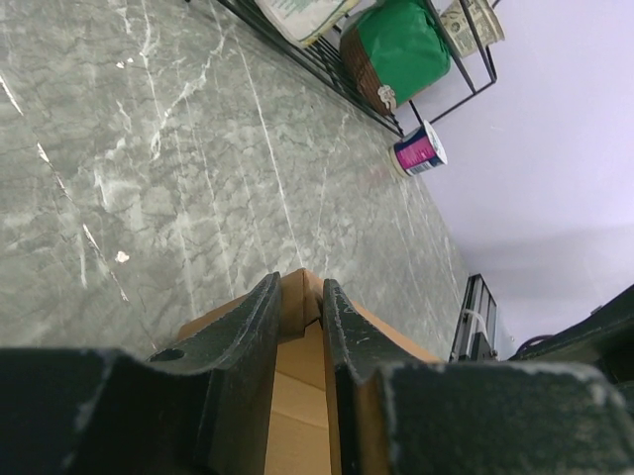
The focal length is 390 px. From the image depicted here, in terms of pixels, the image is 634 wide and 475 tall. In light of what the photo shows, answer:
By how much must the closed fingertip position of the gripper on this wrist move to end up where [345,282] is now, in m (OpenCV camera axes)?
(0.031, 0.019, 0.187)

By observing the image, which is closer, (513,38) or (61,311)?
(61,311)

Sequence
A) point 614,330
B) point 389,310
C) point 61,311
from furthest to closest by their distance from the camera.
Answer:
point 389,310, point 614,330, point 61,311

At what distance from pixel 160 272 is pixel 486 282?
2.259 feet

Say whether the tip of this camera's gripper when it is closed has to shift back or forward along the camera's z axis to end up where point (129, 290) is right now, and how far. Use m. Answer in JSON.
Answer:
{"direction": "forward", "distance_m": 0.029}

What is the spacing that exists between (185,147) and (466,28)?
44.2cm

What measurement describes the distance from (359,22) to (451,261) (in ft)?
1.262

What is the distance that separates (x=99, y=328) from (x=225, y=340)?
0.106 meters

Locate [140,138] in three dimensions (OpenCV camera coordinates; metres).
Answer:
(-0.099, -0.058, 0.217)

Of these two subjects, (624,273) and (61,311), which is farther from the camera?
(624,273)

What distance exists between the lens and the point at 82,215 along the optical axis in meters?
0.174

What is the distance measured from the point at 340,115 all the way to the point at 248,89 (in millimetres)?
176

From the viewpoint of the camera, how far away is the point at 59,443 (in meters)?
0.029

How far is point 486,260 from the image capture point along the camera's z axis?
2.397 ft

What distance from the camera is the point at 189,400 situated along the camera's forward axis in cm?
4.0

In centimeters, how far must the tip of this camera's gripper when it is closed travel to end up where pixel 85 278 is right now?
9.4

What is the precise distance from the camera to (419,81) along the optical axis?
1.697 ft

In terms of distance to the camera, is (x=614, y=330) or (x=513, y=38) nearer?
(x=614, y=330)

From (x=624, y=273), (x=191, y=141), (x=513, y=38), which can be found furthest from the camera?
(x=624, y=273)

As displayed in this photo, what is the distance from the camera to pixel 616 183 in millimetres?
608

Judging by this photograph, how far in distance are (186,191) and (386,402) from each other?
0.219 m

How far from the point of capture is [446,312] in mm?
516

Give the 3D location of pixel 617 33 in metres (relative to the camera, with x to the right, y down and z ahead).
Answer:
(0.434, -0.298, 0.553)

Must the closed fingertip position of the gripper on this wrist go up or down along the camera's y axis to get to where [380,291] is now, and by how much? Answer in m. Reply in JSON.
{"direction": "down", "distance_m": 0.033}

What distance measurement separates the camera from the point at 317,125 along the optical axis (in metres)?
0.415

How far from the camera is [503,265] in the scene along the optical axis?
2.365 feet

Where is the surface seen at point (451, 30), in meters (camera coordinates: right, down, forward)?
(0.181, -0.281, 0.513)
